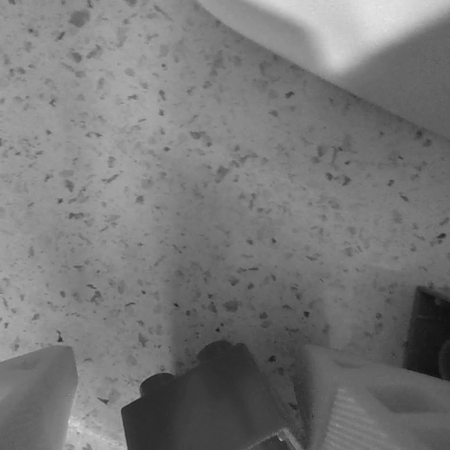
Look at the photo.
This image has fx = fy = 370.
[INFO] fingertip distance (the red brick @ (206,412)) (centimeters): 2
